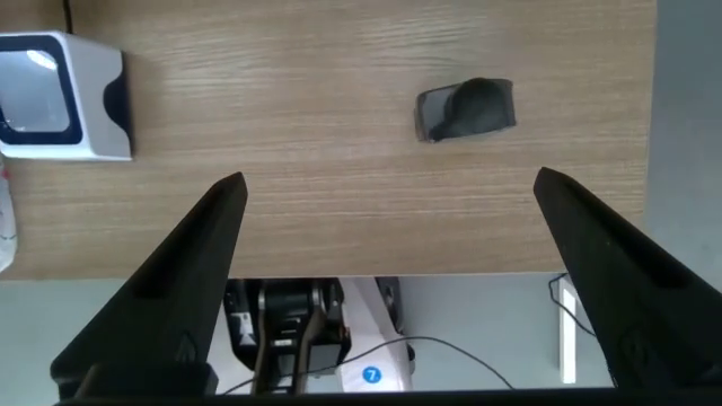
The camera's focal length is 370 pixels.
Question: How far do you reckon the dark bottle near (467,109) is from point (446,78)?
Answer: 13.8 centimetres

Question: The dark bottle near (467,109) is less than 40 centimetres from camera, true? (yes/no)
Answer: yes

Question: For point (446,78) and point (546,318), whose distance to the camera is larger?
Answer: point (546,318)

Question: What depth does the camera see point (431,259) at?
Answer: 36.2 centimetres

